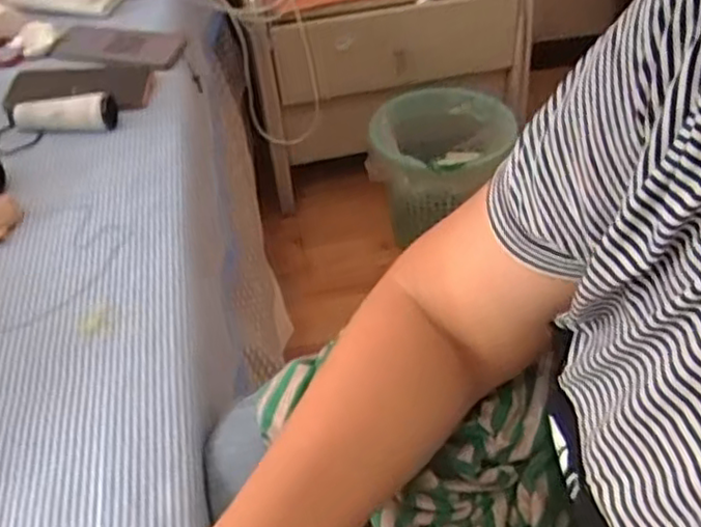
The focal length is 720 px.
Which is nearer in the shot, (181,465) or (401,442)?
(401,442)

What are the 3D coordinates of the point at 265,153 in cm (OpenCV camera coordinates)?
(-15.5, -20.3, 131.4)

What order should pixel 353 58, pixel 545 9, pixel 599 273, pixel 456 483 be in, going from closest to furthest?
1. pixel 599 273
2. pixel 456 483
3. pixel 353 58
4. pixel 545 9

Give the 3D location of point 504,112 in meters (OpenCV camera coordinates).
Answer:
(0.268, -0.263, 1.247)

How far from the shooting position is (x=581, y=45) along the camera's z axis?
1.761 meters

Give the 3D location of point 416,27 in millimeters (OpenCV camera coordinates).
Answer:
(121, -433, 1314)

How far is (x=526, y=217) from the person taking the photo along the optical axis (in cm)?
34.1

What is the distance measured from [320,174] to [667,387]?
1200 mm

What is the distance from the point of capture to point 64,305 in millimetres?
604

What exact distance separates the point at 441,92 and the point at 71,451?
97.4 cm

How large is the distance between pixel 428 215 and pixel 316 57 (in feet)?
1.122

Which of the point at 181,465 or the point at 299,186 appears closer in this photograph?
the point at 181,465

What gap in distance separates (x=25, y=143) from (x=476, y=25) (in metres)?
0.907

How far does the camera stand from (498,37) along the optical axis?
4.638ft

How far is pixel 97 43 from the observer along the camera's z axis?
0.921 m

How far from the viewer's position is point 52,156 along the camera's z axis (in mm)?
753

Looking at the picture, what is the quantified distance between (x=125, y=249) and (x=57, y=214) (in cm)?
8.4

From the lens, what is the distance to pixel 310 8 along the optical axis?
1.211m

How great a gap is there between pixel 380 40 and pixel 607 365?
3.497 ft

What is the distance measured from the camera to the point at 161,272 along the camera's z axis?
0.651 meters

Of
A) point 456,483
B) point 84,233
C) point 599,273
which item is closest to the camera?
point 599,273

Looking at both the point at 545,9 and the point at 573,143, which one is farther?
the point at 545,9

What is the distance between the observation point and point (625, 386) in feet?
1.023
